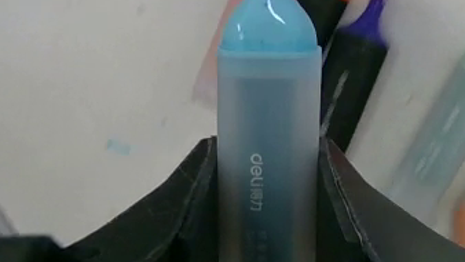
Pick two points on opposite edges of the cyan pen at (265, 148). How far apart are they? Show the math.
Real size ≈ 2.5 cm
Edge pixels: (218, 148), (317, 148)
Size in pixels = 317 - 218 = 99 px
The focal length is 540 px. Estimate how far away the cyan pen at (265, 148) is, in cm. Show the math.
Depth = focal length * real size / size in pixels = 540 * 2.5 / 99 = 13.6 cm
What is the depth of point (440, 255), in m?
0.072
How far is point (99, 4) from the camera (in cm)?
33.0
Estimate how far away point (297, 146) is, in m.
0.138
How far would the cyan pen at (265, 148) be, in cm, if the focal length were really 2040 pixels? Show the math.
Depth = focal length * real size / size in pixels = 2040 * 2.5 / 99 = 51.5 cm
